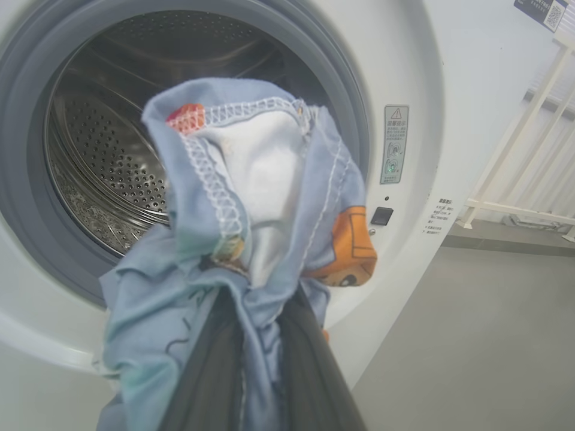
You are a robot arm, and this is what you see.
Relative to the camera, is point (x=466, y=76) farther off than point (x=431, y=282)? No.
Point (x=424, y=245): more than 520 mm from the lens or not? No.
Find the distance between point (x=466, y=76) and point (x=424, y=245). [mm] 186 mm.
